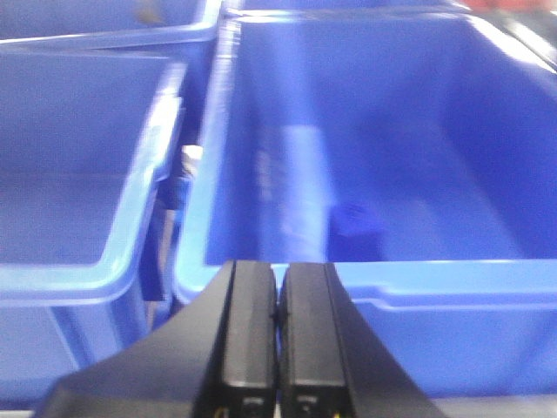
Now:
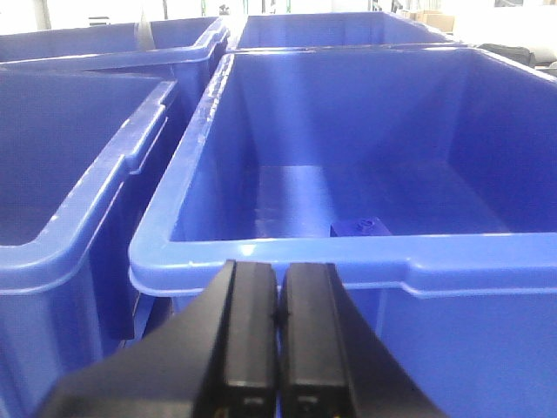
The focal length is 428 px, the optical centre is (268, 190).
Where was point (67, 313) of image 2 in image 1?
[124, 308]
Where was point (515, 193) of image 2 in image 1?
[494, 167]
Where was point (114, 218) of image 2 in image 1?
[150, 223]
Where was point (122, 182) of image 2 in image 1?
[155, 190]
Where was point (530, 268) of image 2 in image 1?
[476, 291]
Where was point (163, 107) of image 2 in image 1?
[180, 100]
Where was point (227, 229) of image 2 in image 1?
[238, 208]
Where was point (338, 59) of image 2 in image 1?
[340, 27]
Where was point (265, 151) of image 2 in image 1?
[268, 115]
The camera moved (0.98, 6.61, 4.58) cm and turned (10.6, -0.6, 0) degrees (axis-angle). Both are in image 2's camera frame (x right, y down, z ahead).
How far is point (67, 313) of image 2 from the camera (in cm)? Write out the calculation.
Same point in image 1: (124, 308)
Lens distortion: small
Corrected for the turn = (124, 308) rotated by (-10.6, 0.6, 0) degrees = (119, 398)
Shift in y = 398 - 313 = 85 px
Pixels from centre = 398 - 190 = 208 px
Depth = (focal length × move down - pixels from centre × move ahead) / shift = (428 × 6.61 - 208 × 4.58) / 85 = (2829.08 - 952.64) / 85 = 1876.44 / 85 = 22.1 cm
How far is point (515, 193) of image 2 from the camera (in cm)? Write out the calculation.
Same point in image 1: (494, 167)
Lens distortion: small
Corrected for the turn = (494, 167) rotated by (-10.6, 0.6, 0) degrees = (501, 247)
Shift in y = 247 - 193 = 54 px
Pixels from centre = 247 - 190 = 57 px
Depth = (focal length × move down - pixels from centre × move ahead) / shift = (428 × 6.61 - 57 × 4.58) / 54 = (2829.08 - 261.06) / 54 = 2568.02 / 54 = 47.6 cm
